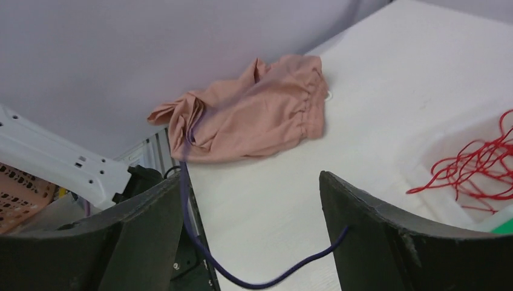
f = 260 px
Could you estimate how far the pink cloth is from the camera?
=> Somewhere near 21.0 inches.
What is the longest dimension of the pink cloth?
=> That's around 14.9 inches.
